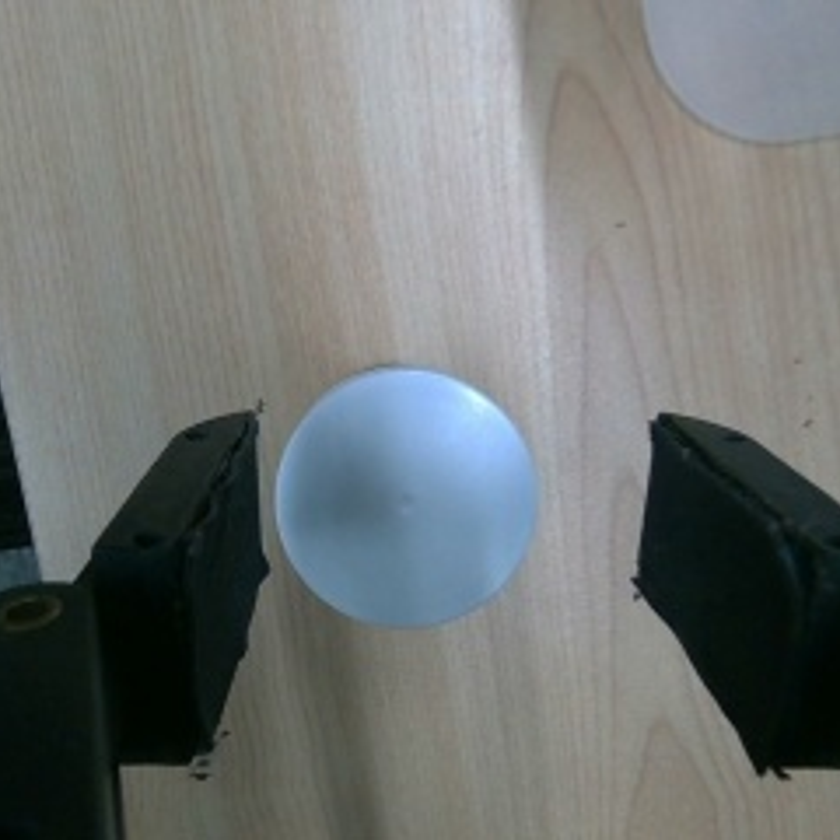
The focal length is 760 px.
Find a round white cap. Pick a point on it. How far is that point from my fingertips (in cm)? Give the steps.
Where the fingertips would meet: pixel (447, 463), depth ≈ 11.2 cm
Round white cap: pixel (407, 495), depth ≈ 11.7 cm
Forward = object depth − fingertip depth = 11.7 − 11.2 = 0.5 cm
Right of the fingertips ≈ -0.6 cm
Down from the fingertips ≈ 0.5 cm
Total distance = √(forward² + right² + down²) = √(0.5² + (-0.6)² + 0.5²) = 0.9 cm
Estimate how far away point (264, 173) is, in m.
0.16
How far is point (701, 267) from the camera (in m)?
0.17
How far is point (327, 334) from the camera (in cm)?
16.7
